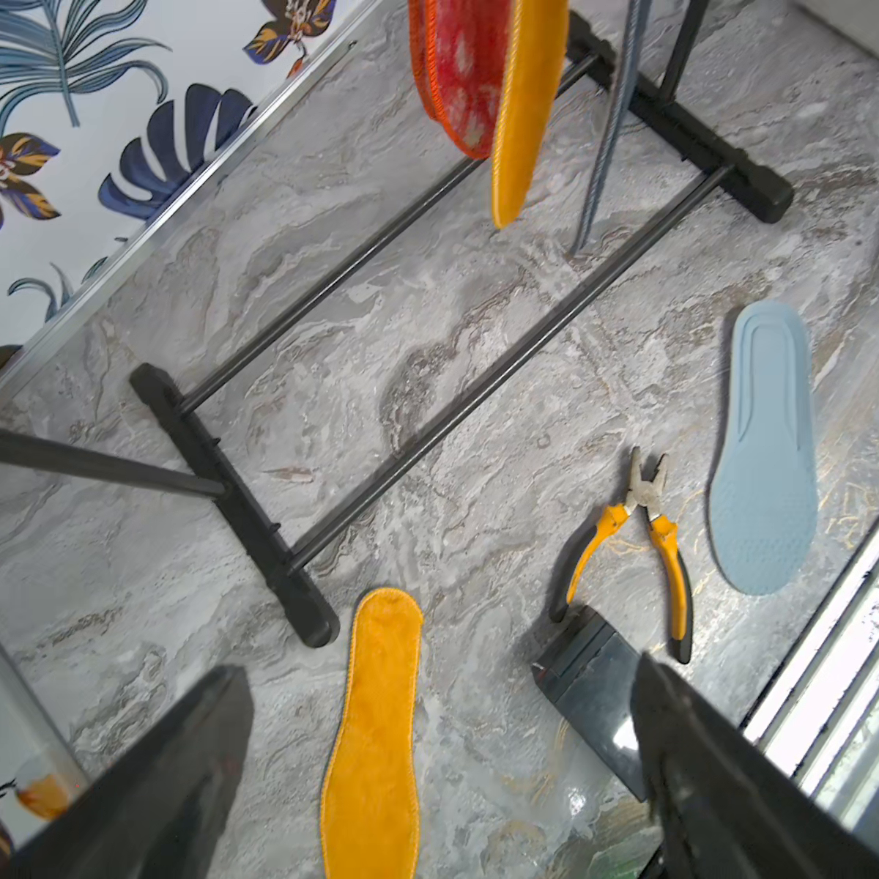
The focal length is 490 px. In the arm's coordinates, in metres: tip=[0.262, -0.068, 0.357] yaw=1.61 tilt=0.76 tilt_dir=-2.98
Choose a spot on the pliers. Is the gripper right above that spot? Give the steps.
Pliers: at (642, 496)
Going straight down, the gripper lands at: (489, 596)
Offset right in the image ≈ 0.132 m
Offset up in the image ≈ 0.078 m
Image right, in the arm's axes = (cos(yaw), sin(yaw)) = (cos(1.61), sin(1.61)) = (-0.039, 0.999)
Image up, in the arm's axes = (-sin(yaw), cos(yaw)) = (-0.999, -0.039)
Move = offset right × image right + offset up × image up = 0.132 × (-0.039, 0.999) + 0.078 × (-0.999, -0.039) = (-0.083, 0.129) m
Goal = tip + move = (0.262, -0.068) + (-0.083, 0.129) = (0.179, 0.061) m
Distance to move = √((-0.083)² + 0.129²) = 0.153 m
Lined up (within 0.02 m)? 0.153 ≥ 0.02, so no
